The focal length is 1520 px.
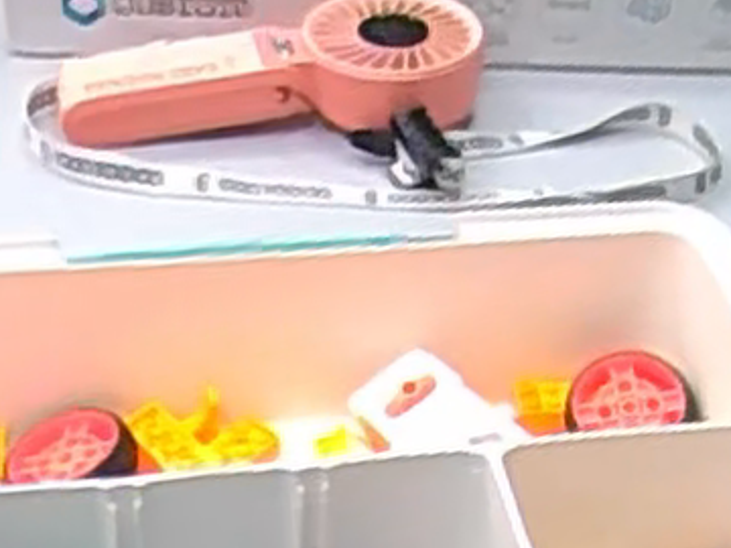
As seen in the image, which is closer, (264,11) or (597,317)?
(597,317)

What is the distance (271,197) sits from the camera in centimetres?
64.4

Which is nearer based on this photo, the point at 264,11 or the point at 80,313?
the point at 80,313

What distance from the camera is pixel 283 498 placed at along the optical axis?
0.407 meters

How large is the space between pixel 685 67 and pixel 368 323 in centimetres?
30.5

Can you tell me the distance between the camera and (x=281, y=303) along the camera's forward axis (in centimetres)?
49.2

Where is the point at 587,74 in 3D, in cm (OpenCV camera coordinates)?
(10.8, -9.7, 73.8)

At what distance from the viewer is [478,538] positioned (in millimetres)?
428

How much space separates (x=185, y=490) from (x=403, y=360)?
0.117 meters

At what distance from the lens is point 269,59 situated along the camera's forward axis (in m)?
0.667

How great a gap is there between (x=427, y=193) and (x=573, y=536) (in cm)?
23.3

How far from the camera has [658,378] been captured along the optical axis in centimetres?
49.5

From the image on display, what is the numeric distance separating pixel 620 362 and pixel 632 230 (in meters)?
0.044

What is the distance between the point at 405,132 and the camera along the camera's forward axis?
0.645 m

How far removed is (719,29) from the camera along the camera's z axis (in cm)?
72.2

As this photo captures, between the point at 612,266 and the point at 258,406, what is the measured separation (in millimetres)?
127

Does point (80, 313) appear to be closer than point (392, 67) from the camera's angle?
Yes

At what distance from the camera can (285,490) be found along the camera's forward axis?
1.328ft

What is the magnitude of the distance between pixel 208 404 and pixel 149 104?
0.686 feet

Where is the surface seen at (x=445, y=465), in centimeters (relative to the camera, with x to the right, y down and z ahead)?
(2.2, 5.2, 41.0)

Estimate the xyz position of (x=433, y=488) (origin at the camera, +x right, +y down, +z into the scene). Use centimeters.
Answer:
(1.9, 5.8, 41.4)
